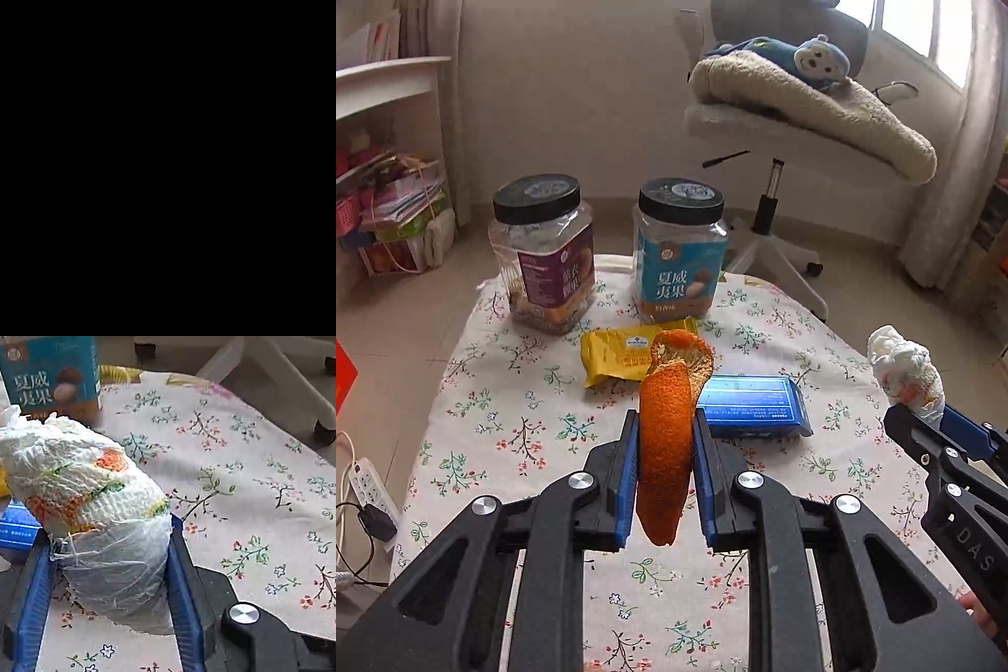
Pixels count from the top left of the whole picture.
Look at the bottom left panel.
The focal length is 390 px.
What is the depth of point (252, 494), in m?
0.320
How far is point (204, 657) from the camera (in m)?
0.068
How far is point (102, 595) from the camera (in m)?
0.105
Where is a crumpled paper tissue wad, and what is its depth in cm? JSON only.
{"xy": [92, 514], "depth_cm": 10.4}
